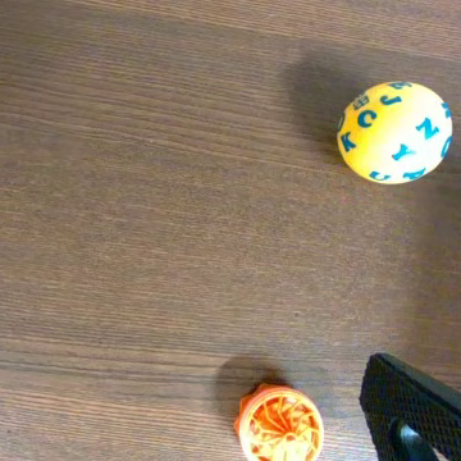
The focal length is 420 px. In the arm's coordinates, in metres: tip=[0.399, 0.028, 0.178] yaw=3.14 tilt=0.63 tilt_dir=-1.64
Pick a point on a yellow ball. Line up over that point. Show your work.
Yellow ball: pixel (393, 136)
Going straight down, the gripper lands at: (154, 329)
Gap right in the image ≈ 0.140 m
Gap up in the image ≈ 0.116 m
Image right, in the arm's axes = (cos(yaw), sin(yaw)) = (cos(3.14), sin(3.14)) = (-1.000, 0.002)
Image up, in the arm's axes = (-sin(yaw), cos(yaw)) = (-0.002, -1.000)
Move = gap right × image right + gap up × image up = 0.140 × (-1.000, 0.002) + 0.116 × (-0.002, -1.000) = (-0.140, -0.116) m
Goal = tip + move = (0.399, 0.028) + (-0.140, -0.116) = (0.259, -0.088) m
Length of the move = √((-0.140)² + (-0.116)²) = 0.182 m
Lined up before moving (within 0.02 m)? 0.182 ≥ 0.02, so no
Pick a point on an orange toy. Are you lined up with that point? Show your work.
Orange toy: pixel (279, 428)
Going straight down, the gripper lands at: (154, 329)
Gap right in the image ≈ 0.075 m
Gap up in the image ≈ -0.056 m
Image right, in the arm's axes = (cos(yaw), sin(yaw)) = (cos(3.14), sin(3.14)) = (-1.000, 0.002)
Image up, in the arm's axes = (-sin(yaw), cos(yaw)) = (-0.002, -1.000)
Move = gap right × image right + gap up × image up = 0.075 × (-1.000, 0.002) + (-0.056) × (-0.002, -1.000) = (-0.075, 0.056) m
Goal = tip + move = (0.399, 0.028) + (-0.075, 0.056) = (0.324, 0.084) m
Length of the move = √((-0.075)² + 0.056²) = 0.094 m
Lined up (within 0.02 m)? 0.094 ≥ 0.02, so no
